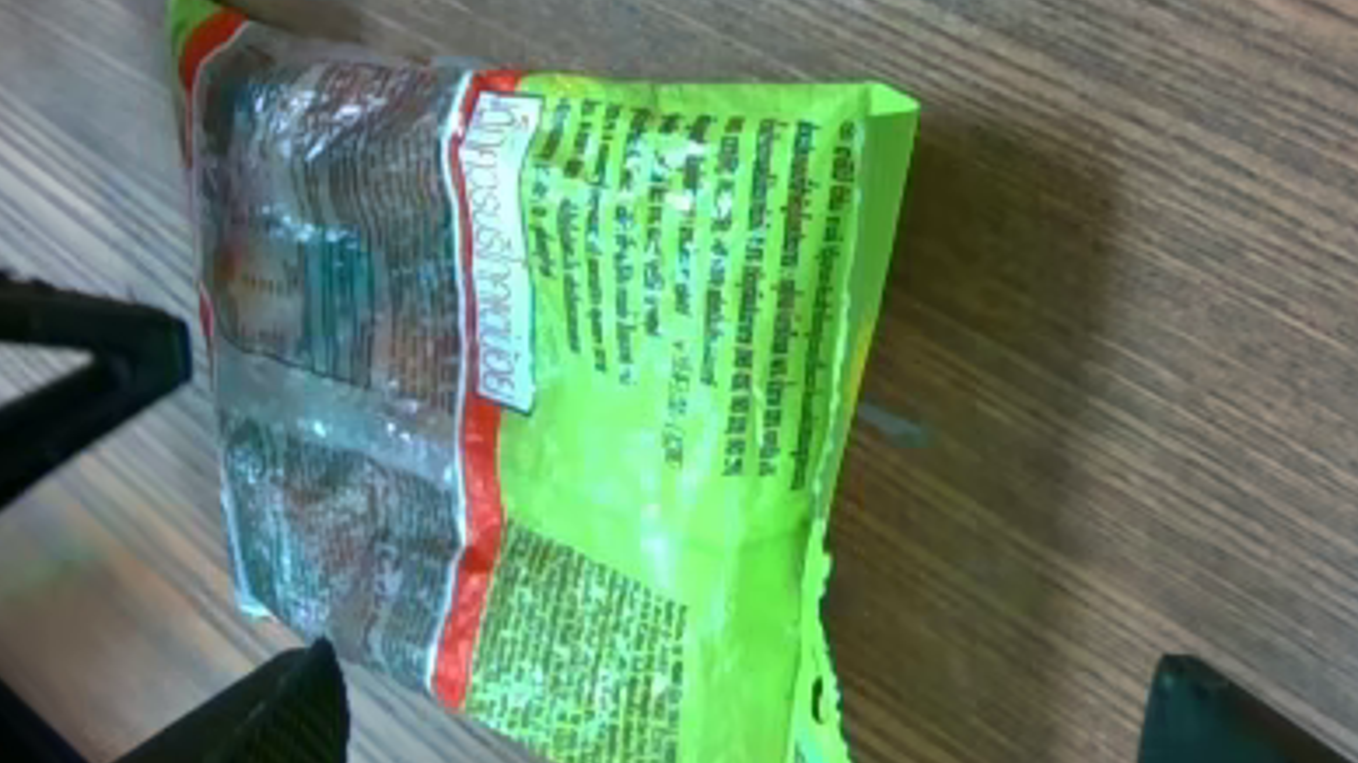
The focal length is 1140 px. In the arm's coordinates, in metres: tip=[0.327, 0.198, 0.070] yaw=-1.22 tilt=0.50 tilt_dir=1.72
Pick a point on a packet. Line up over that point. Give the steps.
Packet: at (547, 264)
Where the gripper would land: (1012, 370)
Error right in the picture ~ -0.060 m
Error up in the picture ~ 0.014 m
Picture right, in the arm's axes = (cos(yaw), sin(yaw)) = (cos(-1.22), sin(-1.22)) = (0.344, -0.939)
Picture up, in the arm's axes = (-sin(yaw), cos(yaw)) = (0.939, 0.344)
Move = error right * picture right + error up * picture up = -0.060 * (0.344, -0.939) + 0.014 * (0.939, 0.344) = (-0.007, 0.061) m
Goal = tip + move = (0.327, 0.198) + (-0.007, 0.061) = (0.320, 0.259) m
Distance to move = sqrt((-0.007)**2 + 0.061**2) = 0.061 m
Lined up to begin with (within 0.02 m)? 0.061 >= 0.02, so no
